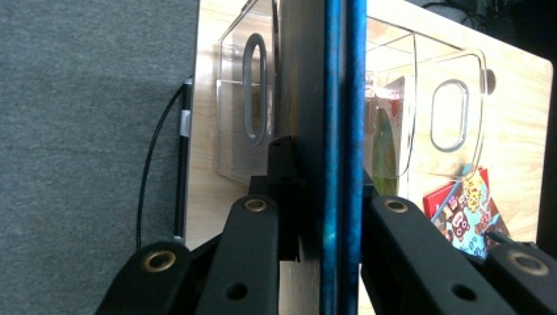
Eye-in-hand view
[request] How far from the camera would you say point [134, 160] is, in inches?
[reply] I'd estimate 33.7 in.
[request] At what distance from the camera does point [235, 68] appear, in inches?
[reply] Somewhere near 12.1 in.
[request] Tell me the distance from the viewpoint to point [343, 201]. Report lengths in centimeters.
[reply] 6.6 cm, roughly.
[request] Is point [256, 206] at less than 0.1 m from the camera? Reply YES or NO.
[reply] YES.
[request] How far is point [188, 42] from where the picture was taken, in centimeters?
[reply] About 90.5 cm from the camera.
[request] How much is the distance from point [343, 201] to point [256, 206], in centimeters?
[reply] Roughly 2.5 cm in a straight line.
